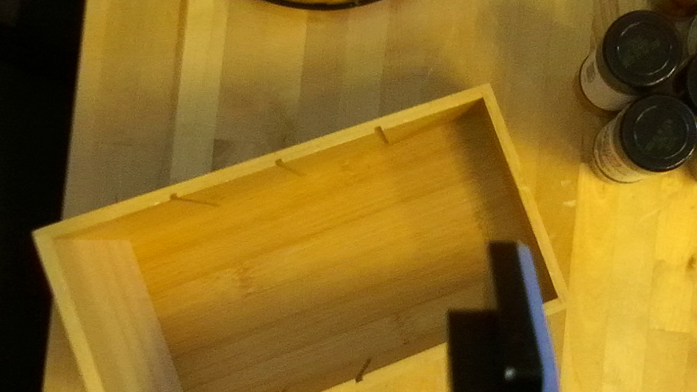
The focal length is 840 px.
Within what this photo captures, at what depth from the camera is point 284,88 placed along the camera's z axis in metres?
0.593

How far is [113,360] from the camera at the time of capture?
49.2 centimetres

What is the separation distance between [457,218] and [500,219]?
2.9cm

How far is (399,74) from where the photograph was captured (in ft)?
1.919

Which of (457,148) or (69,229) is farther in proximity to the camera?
(457,148)

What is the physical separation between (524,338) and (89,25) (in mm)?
556

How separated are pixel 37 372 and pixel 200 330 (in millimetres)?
356

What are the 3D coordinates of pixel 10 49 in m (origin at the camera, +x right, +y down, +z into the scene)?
(-0.305, -0.132, 0.793)

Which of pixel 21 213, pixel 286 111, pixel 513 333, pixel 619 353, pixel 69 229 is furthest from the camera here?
pixel 21 213

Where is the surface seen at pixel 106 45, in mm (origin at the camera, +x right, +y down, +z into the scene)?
(-169, -105, 609)

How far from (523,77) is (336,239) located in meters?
0.171

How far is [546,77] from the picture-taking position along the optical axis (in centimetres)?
57.3

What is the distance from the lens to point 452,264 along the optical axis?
1.851 ft

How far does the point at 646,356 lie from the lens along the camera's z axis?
0.554m

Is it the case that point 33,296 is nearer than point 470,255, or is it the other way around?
point 470,255

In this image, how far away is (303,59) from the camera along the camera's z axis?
1.946 ft

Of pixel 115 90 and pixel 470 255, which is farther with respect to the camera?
pixel 115 90

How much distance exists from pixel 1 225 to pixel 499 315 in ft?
2.473

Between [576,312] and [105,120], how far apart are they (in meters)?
0.353

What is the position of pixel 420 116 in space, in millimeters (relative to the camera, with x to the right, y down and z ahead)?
(44, -47, 503)

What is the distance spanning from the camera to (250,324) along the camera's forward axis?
0.576 m

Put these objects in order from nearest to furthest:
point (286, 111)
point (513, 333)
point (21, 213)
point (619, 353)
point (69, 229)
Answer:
point (513, 333) → point (69, 229) → point (619, 353) → point (286, 111) → point (21, 213)

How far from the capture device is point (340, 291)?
0.571 metres
